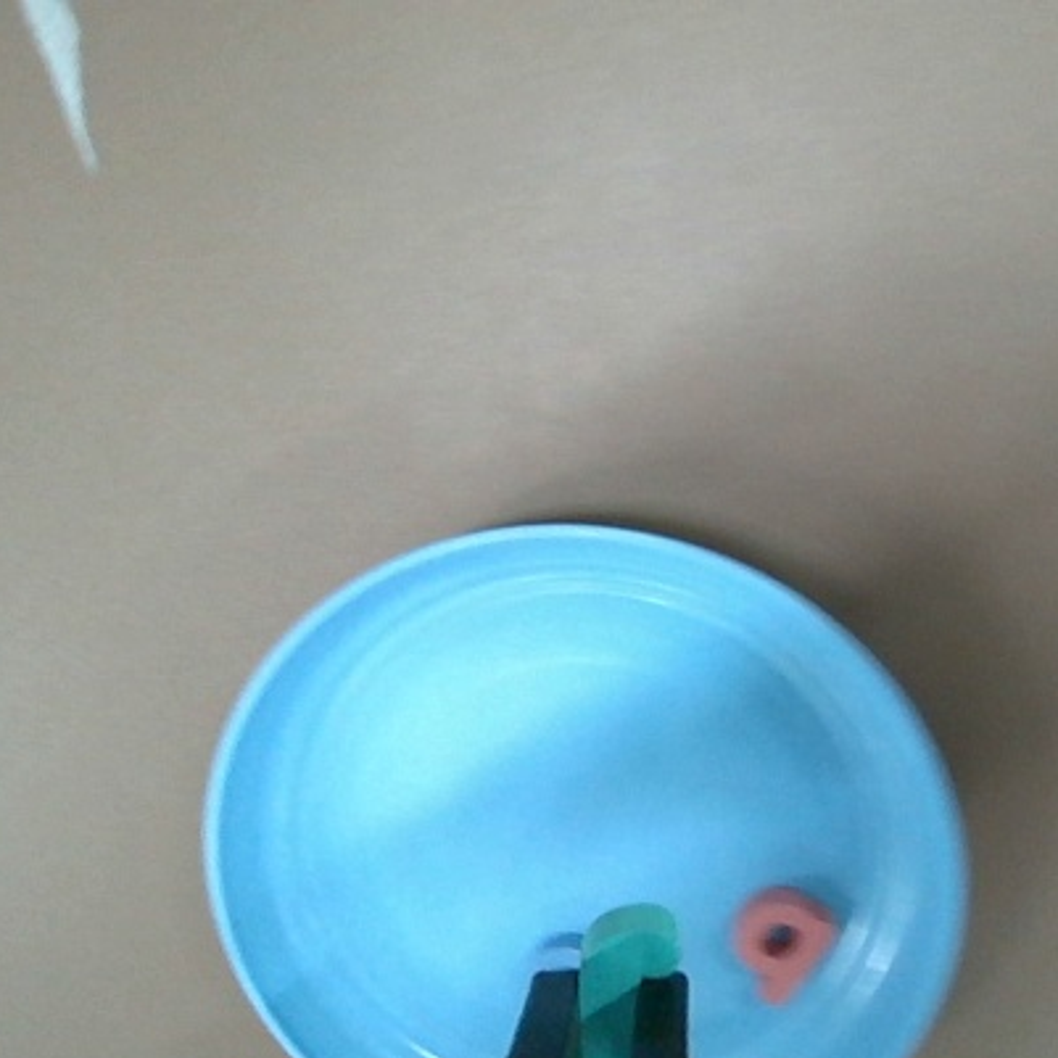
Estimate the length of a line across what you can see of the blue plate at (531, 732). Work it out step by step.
Actual size ≈ 19.2 cm
Opposite edges: (206, 823), (958, 833)
Apparent size = √((958 - 206)² + (833 - 823)²) = 752 px
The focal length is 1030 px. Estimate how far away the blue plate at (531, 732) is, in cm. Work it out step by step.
Distance from the camera = focal length × actual size / apparent size = 1030 × 19.2 / 752 = 26.3 cm
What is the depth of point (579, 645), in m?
0.265
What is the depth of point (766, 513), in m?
0.260
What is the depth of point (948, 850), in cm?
25.6
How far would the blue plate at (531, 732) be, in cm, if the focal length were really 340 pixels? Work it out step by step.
Distance from the camera = focal length × actual size / apparent size = 340 × 19.2 / 752 = 8.7 cm
